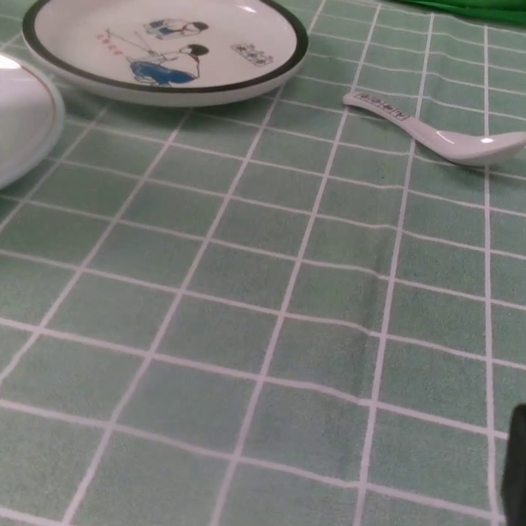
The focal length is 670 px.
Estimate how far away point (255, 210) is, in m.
0.364
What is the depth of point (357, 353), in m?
0.297
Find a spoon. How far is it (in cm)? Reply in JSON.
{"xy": [469, 150], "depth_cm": 41.0}
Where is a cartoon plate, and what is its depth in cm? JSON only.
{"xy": [167, 52], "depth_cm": 47.2}
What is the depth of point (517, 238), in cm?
37.5
